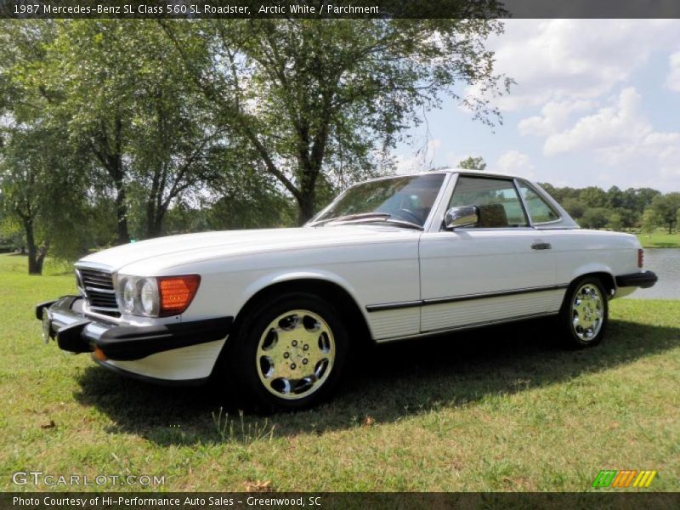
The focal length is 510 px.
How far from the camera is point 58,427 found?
3.12 meters

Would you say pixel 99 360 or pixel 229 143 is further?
pixel 229 143

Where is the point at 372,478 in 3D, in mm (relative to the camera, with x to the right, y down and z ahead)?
(157, 1075, 2449)

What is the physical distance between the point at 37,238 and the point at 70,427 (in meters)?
28.7

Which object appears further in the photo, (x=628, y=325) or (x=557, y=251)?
(x=628, y=325)

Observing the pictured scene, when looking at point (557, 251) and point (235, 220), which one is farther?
point (235, 220)

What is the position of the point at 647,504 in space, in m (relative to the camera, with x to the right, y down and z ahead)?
(1.35, 1.10, 2.24)

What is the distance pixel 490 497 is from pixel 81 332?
8.11ft

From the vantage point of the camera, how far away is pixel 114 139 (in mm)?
18422

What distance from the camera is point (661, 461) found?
2637 millimetres

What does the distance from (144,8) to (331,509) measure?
1419 centimetres

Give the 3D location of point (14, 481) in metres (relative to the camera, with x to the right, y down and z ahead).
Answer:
(-1.55, 1.08, 2.43)

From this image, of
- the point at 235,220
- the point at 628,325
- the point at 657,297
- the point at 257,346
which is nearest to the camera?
the point at 257,346

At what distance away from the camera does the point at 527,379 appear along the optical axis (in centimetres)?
405

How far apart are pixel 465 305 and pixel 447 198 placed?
0.88 m

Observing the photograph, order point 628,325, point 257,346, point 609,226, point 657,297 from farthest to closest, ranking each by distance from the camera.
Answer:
point 609,226
point 657,297
point 628,325
point 257,346

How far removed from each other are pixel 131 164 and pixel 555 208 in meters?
15.3

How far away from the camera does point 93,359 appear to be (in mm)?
3189

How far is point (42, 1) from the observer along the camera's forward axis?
17328mm

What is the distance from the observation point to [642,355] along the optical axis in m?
4.81

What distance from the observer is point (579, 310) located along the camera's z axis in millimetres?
5008

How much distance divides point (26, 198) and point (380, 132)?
15450mm

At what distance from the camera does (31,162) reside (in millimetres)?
19500
